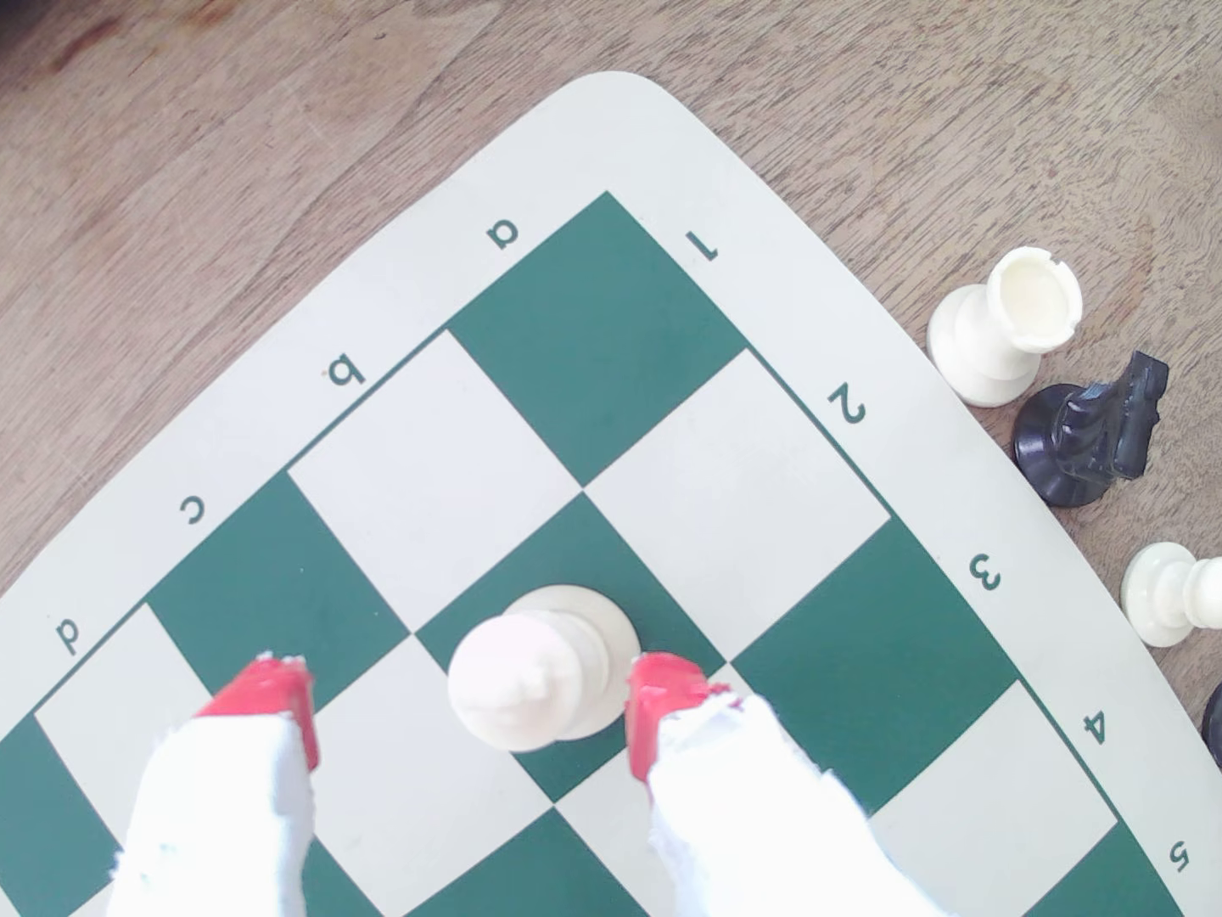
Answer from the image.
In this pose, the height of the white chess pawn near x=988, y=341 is 3.3 centimeters.
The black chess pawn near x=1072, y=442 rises 3.8 centimeters from the table.
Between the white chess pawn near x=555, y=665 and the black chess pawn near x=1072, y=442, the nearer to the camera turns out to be the white chess pawn.
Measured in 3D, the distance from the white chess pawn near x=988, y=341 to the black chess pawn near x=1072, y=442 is 2.2 centimeters.
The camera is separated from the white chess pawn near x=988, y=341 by 15.1 centimeters.
